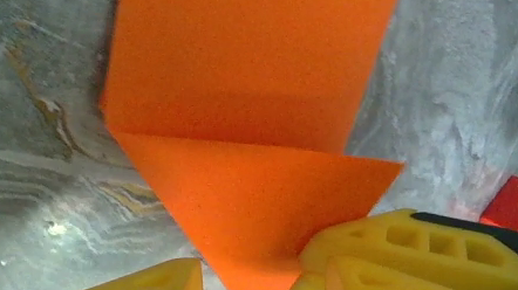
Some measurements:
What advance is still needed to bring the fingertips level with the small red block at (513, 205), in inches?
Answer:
9.4 inches
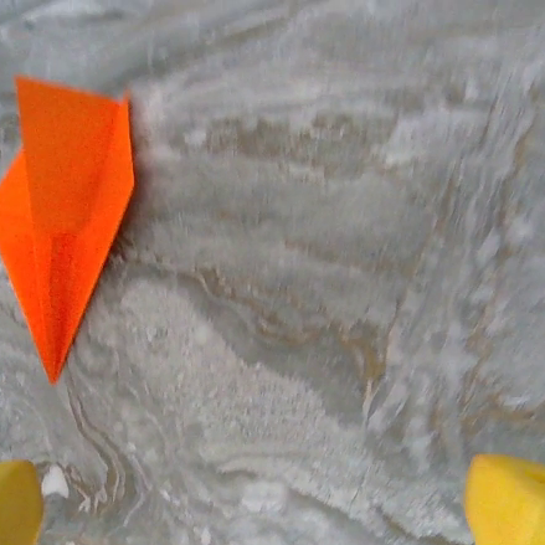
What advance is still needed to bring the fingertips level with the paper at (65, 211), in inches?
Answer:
9.6 inches
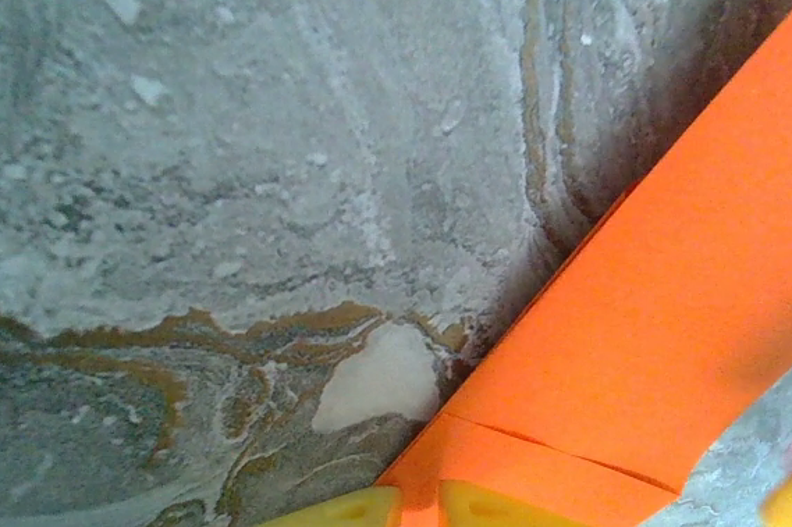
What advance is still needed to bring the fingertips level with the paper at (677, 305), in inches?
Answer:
1.1 inches
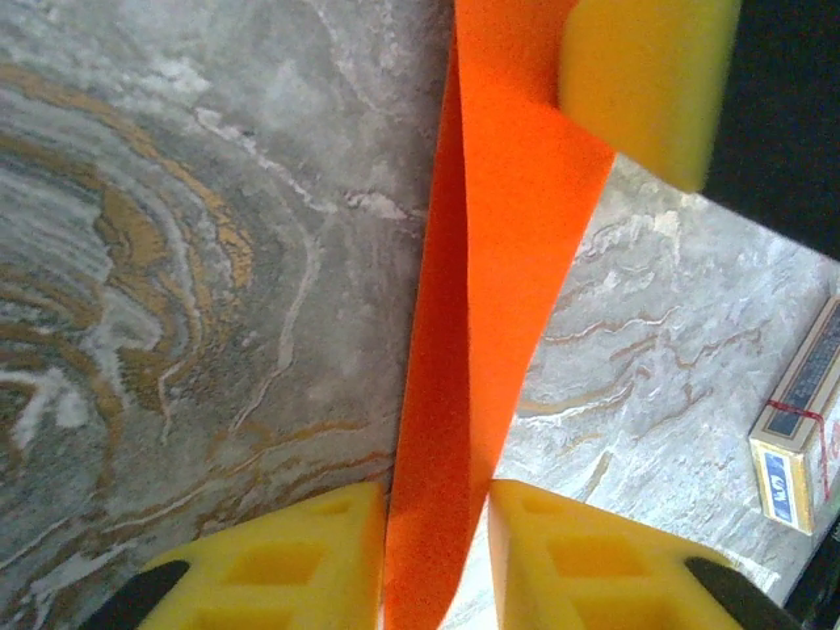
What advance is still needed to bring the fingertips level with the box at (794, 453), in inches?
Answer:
3.3 inches
